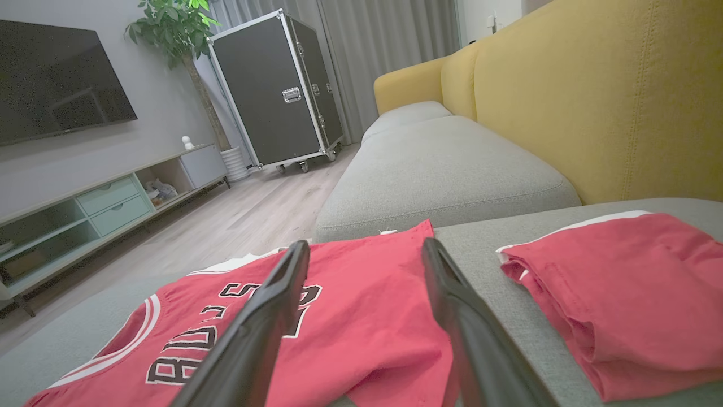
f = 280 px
Input: Which sits in front relative to the camera, the surface at (212, 46) or the surface at (609, 170)?
Output: surface at (609, 170)
Input: From the camera, how far is the surface at (488, 163)? (in inches) No need to be exact.
Output: 25
Input: Determine whether the surface at (70, 193) or the surface at (197, 62) is closer to the camera.
Output: surface at (70, 193)
Input: Which one is less deep in the scene, the surface at (527, 221) or the surface at (638, 306)?
Output: surface at (638, 306)
Input: What distance separates the surface at (609, 170) from the surface at (527, 221)? (in inches) No need to be exact.
Output: 10
Input: Estimate the true distance between the surface at (70, 193) and the surface at (488, 163). (in inches) No need to be exact.
Output: 88
